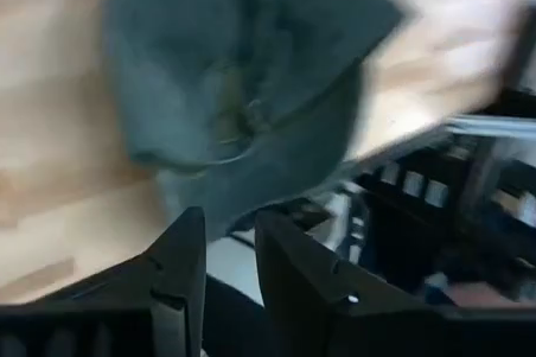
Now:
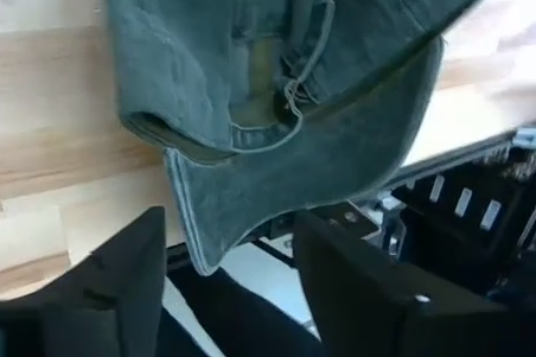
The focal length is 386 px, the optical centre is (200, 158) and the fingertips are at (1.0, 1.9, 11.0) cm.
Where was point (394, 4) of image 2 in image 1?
[325, 43]
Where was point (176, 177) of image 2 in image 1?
[167, 191]
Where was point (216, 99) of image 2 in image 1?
[195, 124]
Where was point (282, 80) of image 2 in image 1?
[245, 101]
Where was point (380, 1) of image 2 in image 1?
[314, 40]
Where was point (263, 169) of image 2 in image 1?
[236, 173]
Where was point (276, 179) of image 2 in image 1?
[247, 181]
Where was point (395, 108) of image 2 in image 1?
[336, 119]
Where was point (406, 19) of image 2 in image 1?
[334, 55]
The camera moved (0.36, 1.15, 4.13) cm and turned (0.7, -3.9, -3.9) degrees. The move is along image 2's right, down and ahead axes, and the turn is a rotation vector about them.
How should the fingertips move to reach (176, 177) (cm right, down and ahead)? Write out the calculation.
Same point in image 1: (167, 191)
Lens distortion: small
Corrected for the turn = (167, 191) rotated by (-0.7, 3.9, 3.9) degrees = (191, 194)
Shift in y = 194 - 177 = 17 px
Pixels from centre = 194 - 158 = 36 px
Depth = (focal length * move down - pixels from centre * move ahead) / shift = (386 * 1.15 - 36 * 4.13) / 17 = (443.9 - 148.68) / 17 = 295.22 / 17 = 17.4 cm
Right of the camera = (x - centre x) * depth / focal length = (176 - 200) * 17.4 / 386 = -1.1 cm
Down from the camera = (y - centre y) * depth / focal length = (177 - 158) * 17.4 / 386 = 0.9 cm
From the fingertips = (right, down, depth) - fingertips = (-1.1, 0.9, 17.4) - (1.0, 1.9, 11.0) = (-2.1, -1.0, 6.4) cm
Between the fingers? no
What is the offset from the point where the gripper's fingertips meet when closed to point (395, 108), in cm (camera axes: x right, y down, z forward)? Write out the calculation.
Same point in image 1: (336, 119)
Lens distortion: small, but the point shifts too little to triangulate reliably
Depth by eye ≈ 21.8 cm
Right of the camera = (x - centre x) * depth / focal length = (395 - 200) * 21.8 / 386 = 11.0 cm
Down from the camera = (y - centre y) * depth / focal length = (108 - 158) * 21.8 / 386 = -2.8 cm
From the fingertips = (right, down, depth) - fingertips = (11.0, -2.8, 21.8) - (1.0, 1.9, 11.0) = (10.0, -4.7, 10.8) cm
Between the fingers? no
